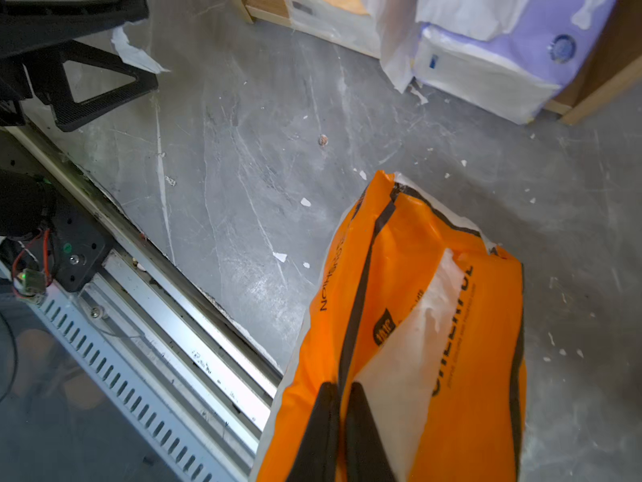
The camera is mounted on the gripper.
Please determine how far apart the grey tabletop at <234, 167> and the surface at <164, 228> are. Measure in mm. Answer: 94mm.
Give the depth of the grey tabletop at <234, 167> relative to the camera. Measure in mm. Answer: 278mm.
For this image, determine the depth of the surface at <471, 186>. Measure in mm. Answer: 232mm.
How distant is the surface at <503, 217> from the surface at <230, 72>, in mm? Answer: 295mm.
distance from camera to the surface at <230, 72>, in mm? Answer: 285mm.
